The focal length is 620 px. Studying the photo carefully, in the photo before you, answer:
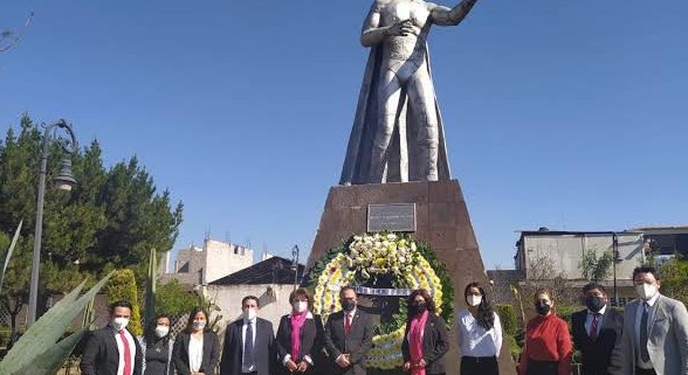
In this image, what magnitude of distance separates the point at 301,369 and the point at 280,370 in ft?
1.11

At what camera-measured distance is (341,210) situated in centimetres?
876

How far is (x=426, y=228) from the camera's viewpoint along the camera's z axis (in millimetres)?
8270

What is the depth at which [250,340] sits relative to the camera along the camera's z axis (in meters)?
6.12

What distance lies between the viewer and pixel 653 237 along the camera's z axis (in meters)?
40.3

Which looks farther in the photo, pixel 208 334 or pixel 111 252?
pixel 111 252

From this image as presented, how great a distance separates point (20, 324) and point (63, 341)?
28873mm

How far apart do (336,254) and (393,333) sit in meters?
1.38

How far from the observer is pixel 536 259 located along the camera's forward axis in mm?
36010

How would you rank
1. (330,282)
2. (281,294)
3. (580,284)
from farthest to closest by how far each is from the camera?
1. (580,284)
2. (281,294)
3. (330,282)

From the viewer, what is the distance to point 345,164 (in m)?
9.72

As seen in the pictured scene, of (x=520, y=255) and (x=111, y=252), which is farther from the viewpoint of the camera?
(x=520, y=255)

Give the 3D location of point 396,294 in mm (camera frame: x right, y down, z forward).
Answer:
(627, 1296, 7461)

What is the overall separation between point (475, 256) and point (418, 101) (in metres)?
2.82

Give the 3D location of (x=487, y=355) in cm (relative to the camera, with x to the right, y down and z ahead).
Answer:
(133, 156, 575)

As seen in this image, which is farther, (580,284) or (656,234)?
(656,234)

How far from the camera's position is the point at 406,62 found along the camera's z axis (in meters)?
9.70

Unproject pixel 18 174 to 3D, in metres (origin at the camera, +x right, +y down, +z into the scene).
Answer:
(-9.62, -0.38, 18.32)

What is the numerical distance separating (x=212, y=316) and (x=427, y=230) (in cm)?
1942

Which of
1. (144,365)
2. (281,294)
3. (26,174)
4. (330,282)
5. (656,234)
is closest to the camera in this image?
(144,365)

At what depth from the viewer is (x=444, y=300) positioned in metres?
7.32

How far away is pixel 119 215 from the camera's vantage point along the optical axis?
20915 mm

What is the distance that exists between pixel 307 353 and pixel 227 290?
79.8ft
